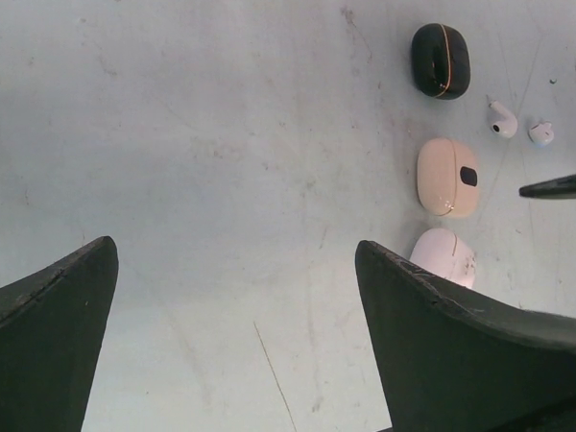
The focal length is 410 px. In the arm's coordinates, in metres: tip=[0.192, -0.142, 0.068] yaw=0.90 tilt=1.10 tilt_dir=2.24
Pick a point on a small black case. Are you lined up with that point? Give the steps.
Small black case: at (442, 72)
Going straight down, the gripper lands at: (180, 257)
Error right in the image ≈ 0.176 m
Error up in the image ≈ 0.127 m
Image right, in the arm's axes = (cos(yaw), sin(yaw)) = (cos(0.90), sin(0.90)) = (0.622, 0.783)
Image up, in the arm's axes = (-sin(yaw), cos(yaw)) = (-0.783, 0.622)
Move = error right · image right + error up · image up = 0.176 · (0.622, 0.783) + 0.127 · (-0.783, 0.622) = (0.010, 0.217) m
Goal = tip + move = (0.192, -0.142) + (0.010, 0.217) = (0.202, 0.075) m
Distance to move = √(0.010² + 0.217²) = 0.217 m
Lined up (within 0.02 m)? 0.217 ≥ 0.02, so no
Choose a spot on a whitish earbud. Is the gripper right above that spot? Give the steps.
Whitish earbud: at (504, 125)
Going straight down, the gripper lands at: (180, 257)
Error right in the image ≈ 0.256 m
Error up in the image ≈ 0.105 m
Image right, in the arm's axes = (cos(yaw), sin(yaw)) = (cos(0.90), sin(0.90)) = (0.622, 0.783)
Image up, in the arm's axes = (-sin(yaw), cos(yaw)) = (-0.783, 0.622)
Move = error right · image right + error up · image up = 0.256 · (0.622, 0.783) + 0.105 · (-0.783, 0.622) = (0.077, 0.266) m
Goal = tip + move = (0.192, -0.142) + (0.077, 0.266) = (0.269, 0.124) m
Distance to move = √(0.077² + 0.266²) = 0.277 m
Lined up (within 0.02 m)? 0.277 ≥ 0.02, so no
